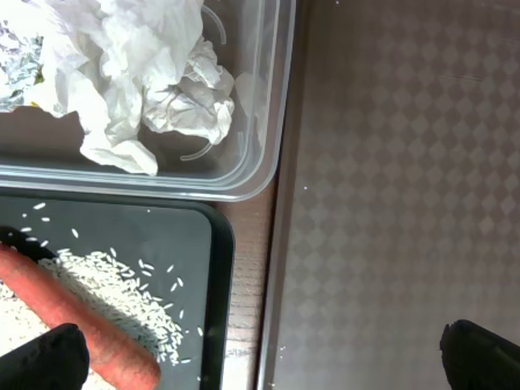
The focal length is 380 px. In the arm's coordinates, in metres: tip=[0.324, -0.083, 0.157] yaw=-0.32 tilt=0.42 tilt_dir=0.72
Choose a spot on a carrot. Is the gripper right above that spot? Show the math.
Carrot: at (123, 361)
Going straight down, the gripper lands at: (206, 236)
Gap right in the image ≈ -0.051 m
Gap up in the image ≈ -0.072 m
Image right, in the arm's axes = (cos(yaw), sin(yaw)) = (cos(-0.32), sin(-0.32)) = (0.949, -0.315)
Image up, in the arm's axes = (-sin(yaw), cos(yaw)) = (0.315, 0.949)
Move = gap right * image right + gap up * image up = -0.051 * (0.949, -0.315) + (-0.072) * (0.315, 0.949) = (-0.071, -0.052) m
Target = tip + move = (0.324, -0.083) + (-0.071, -0.052) = (0.253, -0.135) m
Length of the move = sqrt((-0.071)^2 + (-0.052)^2) = 0.088 m
Lined up (within 0.02 m)? 0.088 >= 0.02, so no
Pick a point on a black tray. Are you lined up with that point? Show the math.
Black tray: at (170, 232)
Going straight down, the gripper lands at: (206, 236)
Gap right in the image ≈ -0.024 m
Gap up in the image ≈ 0.003 m
Image right, in the arm's axes = (cos(yaw), sin(yaw)) = (cos(-0.32), sin(-0.32)) = (0.949, -0.315)
Image up, in the arm's axes = (-sin(yaw), cos(yaw)) = (0.315, 0.949)
Move = gap right * image right + gap up * image up = -0.024 * (0.949, -0.315) + 0.003 * (0.315, 0.949) = (-0.022, 0.010) m
Target = tip + move = (0.324, -0.083) + (-0.022, 0.010) = (0.302, -0.073) m
Length of the move = sqrt((-0.022)^2 + 0.010^2) = 0.024 m
Lined up (within 0.02 m)? 0.024 >= 0.02, so no
